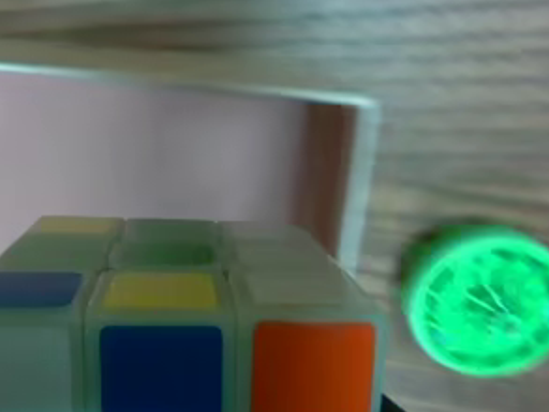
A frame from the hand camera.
What's the camera's distance to the spot at pixel [521, 227]?
A) 4.6 in
B) 9.3 in
=> B
Of the spot at pixel [248, 281] and the spot at pixel [72, 38], which lies nearer to the camera?
A) the spot at pixel [248, 281]
B) the spot at pixel [72, 38]
=> A
Say the depth of the spot at pixel [280, 152].
A) 8.7 in
B) 17.8 in
=> A
What is the depth value of the spot at pixel [491, 130]?
A) 19.2 in
B) 8.8 in
=> B
Give the depth of the spot at pixel [396, 257] relative to the camera.
A) 14.7 in
B) 9.3 in
=> B
What distance is the spot at pixel [227, 203] from the camera at?
A) 65.6 in
B) 33.6 in
C) 17.2 in
D) 8.8 in
=> D
Report the point-to-point distance between the spot at pixel [72, 38] and the spot at pixel [396, 257].
A) 24.6 in
B) 51.7 in
C) 5.6 in
D) 11.7 in
=> C
